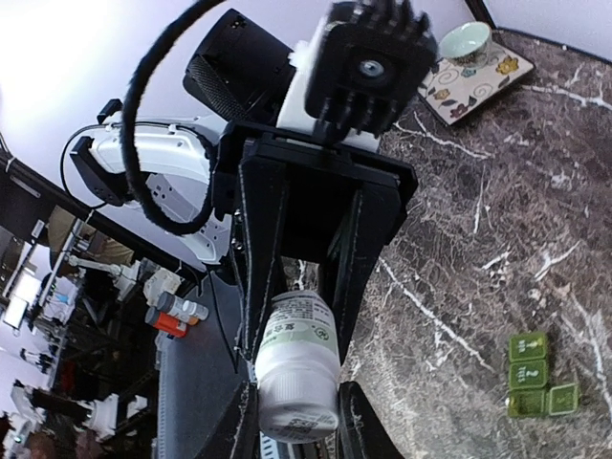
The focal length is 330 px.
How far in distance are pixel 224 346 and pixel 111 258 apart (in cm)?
98.2

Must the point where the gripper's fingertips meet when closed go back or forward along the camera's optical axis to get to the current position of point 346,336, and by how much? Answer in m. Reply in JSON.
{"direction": "forward", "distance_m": 0.025}

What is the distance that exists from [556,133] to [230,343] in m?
0.698

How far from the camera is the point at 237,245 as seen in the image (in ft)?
0.536

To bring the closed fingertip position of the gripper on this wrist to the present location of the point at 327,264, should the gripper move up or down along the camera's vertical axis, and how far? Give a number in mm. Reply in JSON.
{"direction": "up", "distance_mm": 34}

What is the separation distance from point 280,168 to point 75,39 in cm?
66.1

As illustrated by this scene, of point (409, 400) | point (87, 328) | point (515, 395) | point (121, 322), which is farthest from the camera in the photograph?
point (121, 322)

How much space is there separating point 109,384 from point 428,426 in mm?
3266

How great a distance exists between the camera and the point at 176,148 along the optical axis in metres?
0.290

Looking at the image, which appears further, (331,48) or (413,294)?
(413,294)

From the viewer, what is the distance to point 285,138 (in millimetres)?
151

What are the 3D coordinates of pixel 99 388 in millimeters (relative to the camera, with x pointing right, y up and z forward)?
(-1916, -1537, 2537)

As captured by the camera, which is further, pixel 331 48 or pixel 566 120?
pixel 566 120

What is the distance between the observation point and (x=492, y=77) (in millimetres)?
484

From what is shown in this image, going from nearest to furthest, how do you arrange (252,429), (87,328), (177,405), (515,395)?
1. (252,429)
2. (515,395)
3. (177,405)
4. (87,328)

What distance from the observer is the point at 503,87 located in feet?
1.464

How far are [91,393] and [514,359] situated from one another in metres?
3.180

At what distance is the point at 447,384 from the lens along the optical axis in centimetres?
32.4

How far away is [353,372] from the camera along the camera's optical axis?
1.387ft

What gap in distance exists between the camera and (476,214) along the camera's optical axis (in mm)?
408

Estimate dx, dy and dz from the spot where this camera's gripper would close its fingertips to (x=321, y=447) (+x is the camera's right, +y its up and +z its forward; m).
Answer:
(0.034, -0.247, 0.292)

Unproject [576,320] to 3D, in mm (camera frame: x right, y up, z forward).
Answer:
(294, -95, 249)

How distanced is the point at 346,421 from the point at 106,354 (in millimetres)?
3843

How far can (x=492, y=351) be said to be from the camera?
0.305 meters

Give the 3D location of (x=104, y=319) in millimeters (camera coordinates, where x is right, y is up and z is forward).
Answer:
(-2054, -953, 3004)

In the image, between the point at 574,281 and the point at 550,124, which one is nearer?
the point at 574,281

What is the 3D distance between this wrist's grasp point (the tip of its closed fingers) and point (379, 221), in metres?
0.077
